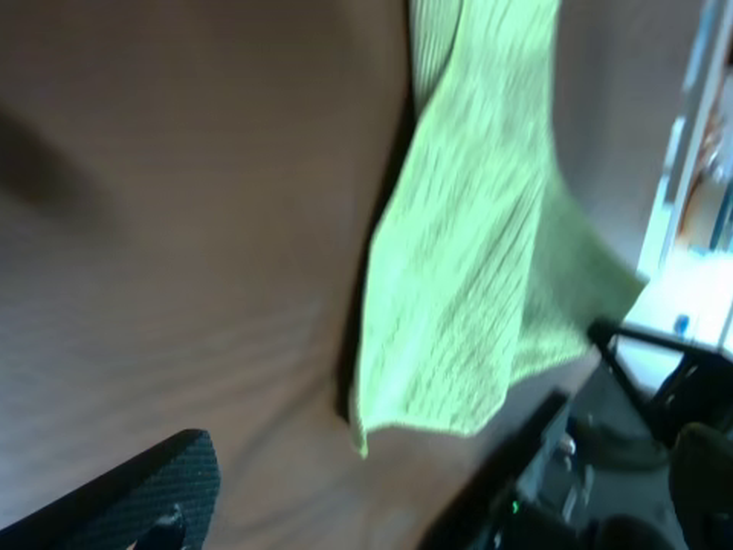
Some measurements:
[request] I need to center on the fuzzy green fabric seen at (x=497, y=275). Shift left or right?
[reply] right
[request] If the hand keeps moving straight where it points, how far until the fingertips are level with the fuzzy green fabric? Round it.
[reply] 7 in
